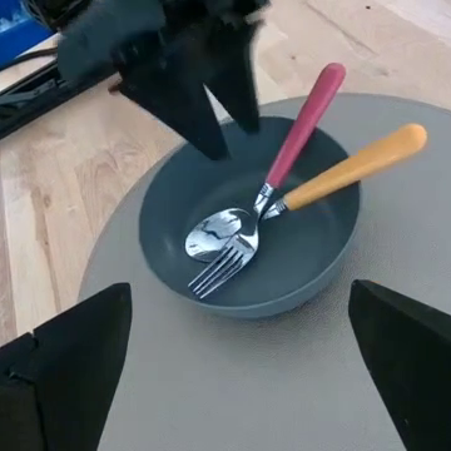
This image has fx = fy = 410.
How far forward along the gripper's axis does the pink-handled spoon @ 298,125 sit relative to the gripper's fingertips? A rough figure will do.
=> 20 cm from the fingertips.
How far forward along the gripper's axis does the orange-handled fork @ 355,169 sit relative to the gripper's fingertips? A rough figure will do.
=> 16 cm from the fingertips.
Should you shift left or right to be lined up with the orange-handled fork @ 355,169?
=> Right for the orange-handled fork @ 355,169.
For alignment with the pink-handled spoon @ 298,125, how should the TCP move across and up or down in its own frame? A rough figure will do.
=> Shift 6 cm to the right and 2 cm up.
